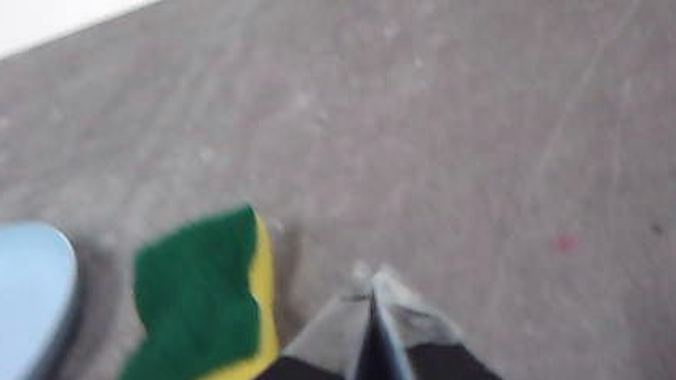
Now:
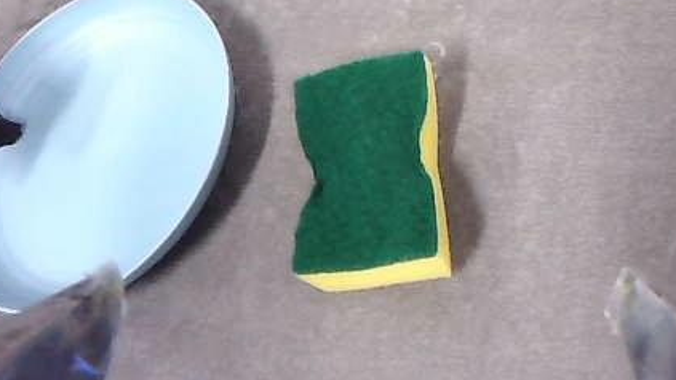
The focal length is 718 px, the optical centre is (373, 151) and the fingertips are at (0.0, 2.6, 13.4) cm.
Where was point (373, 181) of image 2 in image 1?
[200, 310]
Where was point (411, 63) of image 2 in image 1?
[242, 215]
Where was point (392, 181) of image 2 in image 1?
[218, 305]
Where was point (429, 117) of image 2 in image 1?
[257, 255]
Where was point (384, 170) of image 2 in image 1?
[210, 299]
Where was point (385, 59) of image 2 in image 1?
[219, 217]
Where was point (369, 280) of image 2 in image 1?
out of view
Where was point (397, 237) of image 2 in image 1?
[217, 345]
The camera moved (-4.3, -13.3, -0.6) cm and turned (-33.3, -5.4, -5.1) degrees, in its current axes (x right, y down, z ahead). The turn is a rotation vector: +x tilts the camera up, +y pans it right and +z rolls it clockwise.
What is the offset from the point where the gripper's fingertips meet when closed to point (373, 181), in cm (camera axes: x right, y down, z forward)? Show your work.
In image 1: (200, 310)
Lens distortion: small
Corrected for the turn = (200, 310) rotated by (33.3, 5.4, 5.1) degrees = (271, -135)
Disparity in y = -135 - 181 = -316 px
Pixels from centre = -135 - 151 = -286 px
Depth = (focal length * move down - pixels from centre * move ahead) / disparity = (718 * (-13.3) - (-286) * (-0.6)) / (-316) = (-9549.4 - 171.6) / (-316) = -9721 / (-316) = 30.8 cm
Right of the camera = (x - centre x) * depth / focal length = (373 - 373) * 30.8 / 718 = 0.0 cm
Down from the camera = (y - centre y) * depth / focal length = (181 - 151) * 30.8 / 718 = 1.3 cm
Offset = (right, down, depth) - fingertips = (0.0, 1.3, 30.8) - (0.0, 2.6, 13.4) = (0.0, -1.3, 17.4) cm
Between the fingers? no
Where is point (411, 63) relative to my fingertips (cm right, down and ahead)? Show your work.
In image 1: (242, 215)
Lens distortion: small
Corrected for the turn = (242, 215) rotated by (33.3, 5.4, 5.1) degrees = (315, -243)
Disparity in y = -243 - 63 = -306 px
Pixels from centre = -243 - 151 = -394 px
Depth = (focal length * move down - pixels from centre * move ahead) / disparity = (718 * (-13.3) - (-394) * (-0.6)) / (-306) = (-9549.4 - 236.4) / (-306) = -9785.8 / (-306) = 32.0 cm
Right of the camera = (x - centre x) * depth / focal length = (411 - 373) * 32.0 / 718 = 1.7 cm
Down from the camera = (y - centre y) * depth / focal length = (63 - 151) * 32.0 / 718 = -3.9 cm
Offset = (right, down, depth) - fingertips = (1.7, -3.9, 32.0) - (0.0, 2.6, 13.4) = (1.7, -6.5, 18.6) cm
Between the fingers? no
